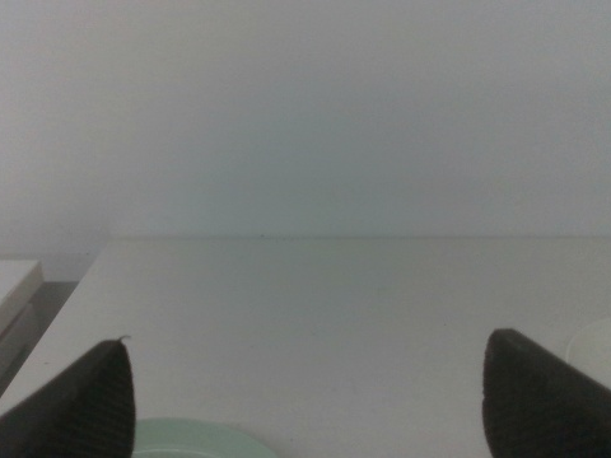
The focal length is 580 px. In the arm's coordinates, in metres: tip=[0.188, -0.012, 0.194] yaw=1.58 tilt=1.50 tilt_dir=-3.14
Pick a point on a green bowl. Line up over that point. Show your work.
Green bowl: pixel (169, 438)
Where the gripper would land: below the image
Gap right in the image ≈ -0.072 m
Gap up in the image ≈ 0.184 m
Image right, in the arm's axes = (cos(yaw), sin(yaw)) = (cos(1.58), sin(1.58)) = (-0.009, 1.000)
Image up, in the arm's axes = (-sin(yaw), cos(yaw)) = (-1.000, -0.009)
Move = gap right × image right + gap up × image up = -0.072 × (-0.009, 1.000) + 0.184 × (-1.000, -0.009) = (-0.183, -0.074) m
Target = tip + move = (0.188, -0.012) + (-0.183, -0.074) = (0.005, -0.086) m
Length of the move = √((-0.183)² + (-0.074)²) = 0.197 m
Lined up to begin with (within 0.02 m)? 0.197 ≥ 0.02, so no
